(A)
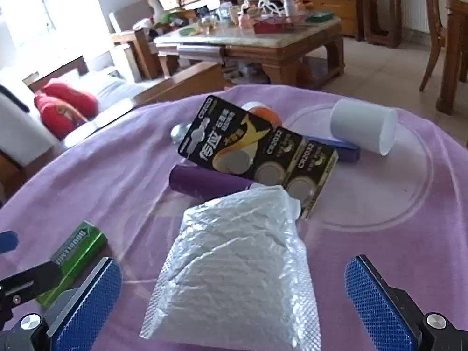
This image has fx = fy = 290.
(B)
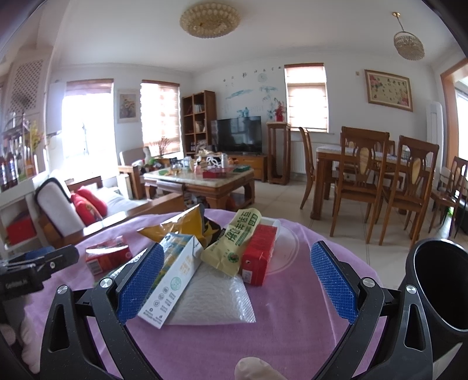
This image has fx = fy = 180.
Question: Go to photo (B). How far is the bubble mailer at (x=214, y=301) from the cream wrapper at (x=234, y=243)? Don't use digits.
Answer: Nine centimetres.

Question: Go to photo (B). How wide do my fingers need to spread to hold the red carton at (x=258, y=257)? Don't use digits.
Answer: Three centimetres.

